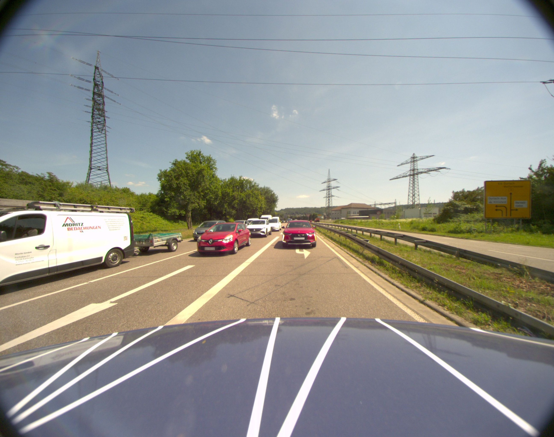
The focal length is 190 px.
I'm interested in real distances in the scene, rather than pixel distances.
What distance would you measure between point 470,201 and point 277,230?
3353 centimetres

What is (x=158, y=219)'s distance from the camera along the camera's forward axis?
29948mm

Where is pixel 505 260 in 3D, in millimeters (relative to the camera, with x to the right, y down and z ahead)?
(9973, 1724, 8544)

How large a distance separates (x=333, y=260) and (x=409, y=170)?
245ft

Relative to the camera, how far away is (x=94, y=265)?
6.01 metres

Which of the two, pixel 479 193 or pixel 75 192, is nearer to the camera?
pixel 75 192

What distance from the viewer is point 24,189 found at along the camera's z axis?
41.6 ft

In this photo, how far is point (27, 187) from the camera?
1473cm

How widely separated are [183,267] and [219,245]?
1.60m

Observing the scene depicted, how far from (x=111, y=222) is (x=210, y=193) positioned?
28.4 m

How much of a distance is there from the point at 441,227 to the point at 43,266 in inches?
1240

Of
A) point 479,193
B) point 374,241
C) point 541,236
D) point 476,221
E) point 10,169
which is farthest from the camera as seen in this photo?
point 479,193

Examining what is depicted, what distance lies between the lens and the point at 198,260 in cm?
841

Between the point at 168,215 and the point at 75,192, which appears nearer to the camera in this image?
the point at 75,192

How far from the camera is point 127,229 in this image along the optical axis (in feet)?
23.8

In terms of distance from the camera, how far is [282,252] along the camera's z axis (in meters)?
10.0

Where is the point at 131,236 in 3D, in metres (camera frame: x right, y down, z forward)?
(-5.49, 0.59, 7.27)

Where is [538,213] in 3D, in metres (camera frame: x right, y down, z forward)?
(27.84, -0.79, 20.77)

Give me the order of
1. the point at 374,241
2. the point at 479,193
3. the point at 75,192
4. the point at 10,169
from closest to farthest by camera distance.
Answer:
1. the point at 374,241
2. the point at 10,169
3. the point at 75,192
4. the point at 479,193

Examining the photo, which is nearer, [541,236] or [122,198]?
[541,236]

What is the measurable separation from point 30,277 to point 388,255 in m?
10.9

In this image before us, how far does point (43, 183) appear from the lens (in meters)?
16.0

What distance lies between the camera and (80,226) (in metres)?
5.74
